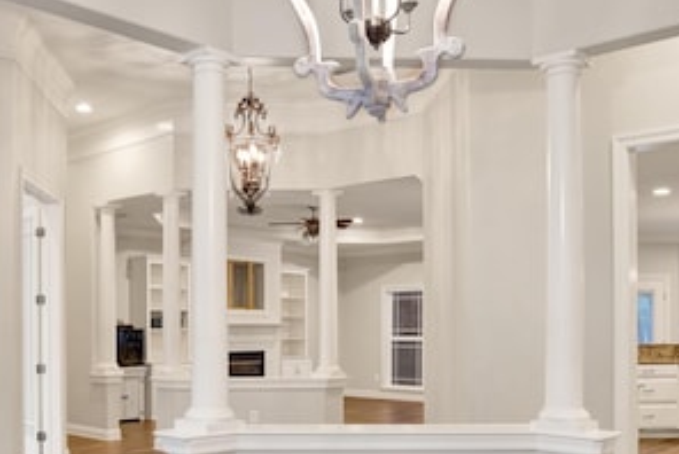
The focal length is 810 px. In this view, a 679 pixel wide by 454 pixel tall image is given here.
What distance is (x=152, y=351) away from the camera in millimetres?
11014

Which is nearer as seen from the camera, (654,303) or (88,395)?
(88,395)

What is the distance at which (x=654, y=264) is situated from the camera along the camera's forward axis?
43.1 ft

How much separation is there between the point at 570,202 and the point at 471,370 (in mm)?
1786

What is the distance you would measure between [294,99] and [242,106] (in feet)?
4.87

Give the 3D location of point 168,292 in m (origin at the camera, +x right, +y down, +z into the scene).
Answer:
(-1.72, 0.66, 8.00)

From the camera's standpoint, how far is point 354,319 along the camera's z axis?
49.4ft

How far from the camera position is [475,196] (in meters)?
5.75

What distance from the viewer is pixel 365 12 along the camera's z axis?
8.36 ft

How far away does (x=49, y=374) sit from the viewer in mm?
6717

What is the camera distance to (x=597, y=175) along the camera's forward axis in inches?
212

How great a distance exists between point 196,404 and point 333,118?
4.79 metres

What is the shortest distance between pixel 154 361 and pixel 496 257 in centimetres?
667

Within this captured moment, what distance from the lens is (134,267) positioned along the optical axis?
37.0 ft

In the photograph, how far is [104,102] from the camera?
25.3ft

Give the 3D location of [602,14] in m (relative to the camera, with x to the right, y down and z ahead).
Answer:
(1.22, -0.98, 4.16)

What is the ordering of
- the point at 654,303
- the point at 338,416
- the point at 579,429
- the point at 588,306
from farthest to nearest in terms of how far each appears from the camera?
1. the point at 654,303
2. the point at 338,416
3. the point at 588,306
4. the point at 579,429

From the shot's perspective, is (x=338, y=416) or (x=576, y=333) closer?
(x=576, y=333)

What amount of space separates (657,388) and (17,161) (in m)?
7.08

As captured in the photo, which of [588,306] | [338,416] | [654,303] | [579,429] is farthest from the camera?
[654,303]

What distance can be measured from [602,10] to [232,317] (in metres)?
8.39

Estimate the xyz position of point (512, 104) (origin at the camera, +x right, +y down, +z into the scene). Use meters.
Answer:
(1.13, -0.79, 5.70)
